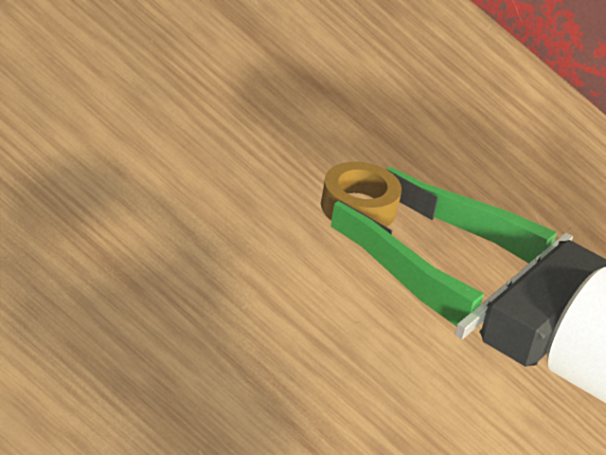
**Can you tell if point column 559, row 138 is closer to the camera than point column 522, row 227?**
No.

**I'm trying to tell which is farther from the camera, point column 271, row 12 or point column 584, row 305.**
Point column 271, row 12.

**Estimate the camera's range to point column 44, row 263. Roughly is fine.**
106 centimetres.

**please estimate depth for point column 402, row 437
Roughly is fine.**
107 centimetres.

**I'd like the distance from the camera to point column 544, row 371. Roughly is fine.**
110 centimetres.

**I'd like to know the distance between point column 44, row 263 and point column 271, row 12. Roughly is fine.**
27 centimetres.

